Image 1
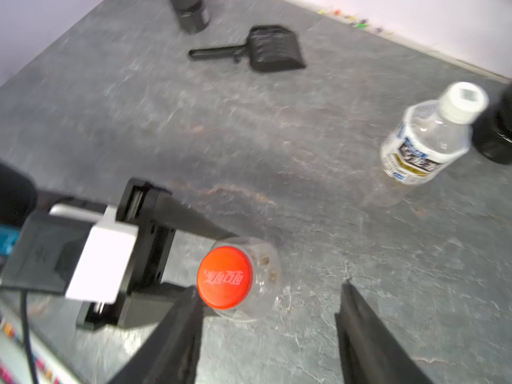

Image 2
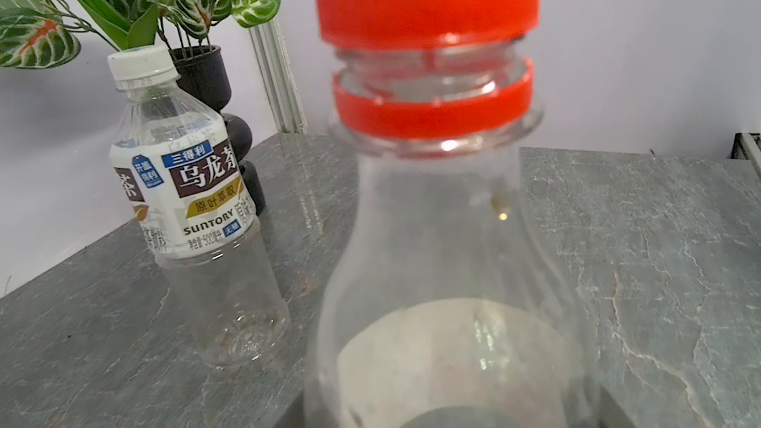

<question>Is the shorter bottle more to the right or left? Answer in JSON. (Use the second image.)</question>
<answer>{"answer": "left"}</answer>
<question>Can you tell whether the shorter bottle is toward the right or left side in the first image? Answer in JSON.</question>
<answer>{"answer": "right"}</answer>
